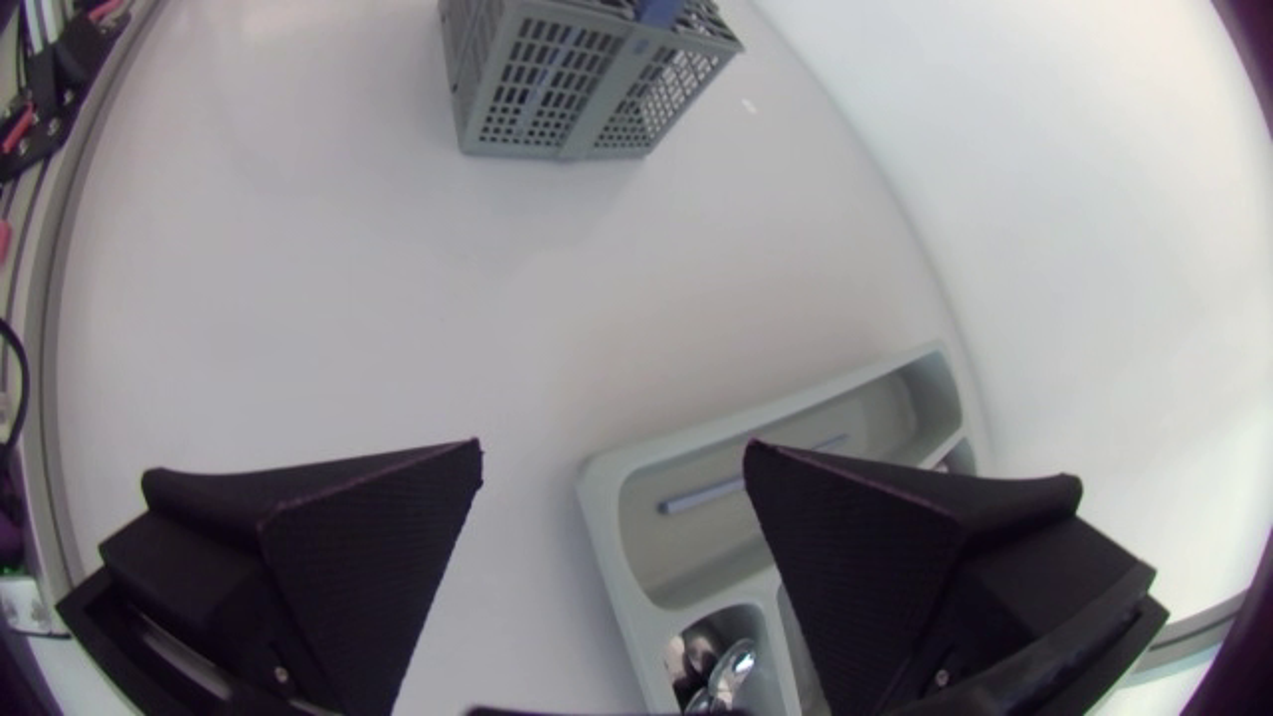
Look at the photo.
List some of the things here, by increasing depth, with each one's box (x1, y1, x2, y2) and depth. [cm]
- metal spoon: [706, 638, 758, 710], 18.4 cm
- gray plastic basket: [440, 0, 742, 159], 20.6 cm
- gray cutlery tray: [577, 344, 975, 716], 22.7 cm

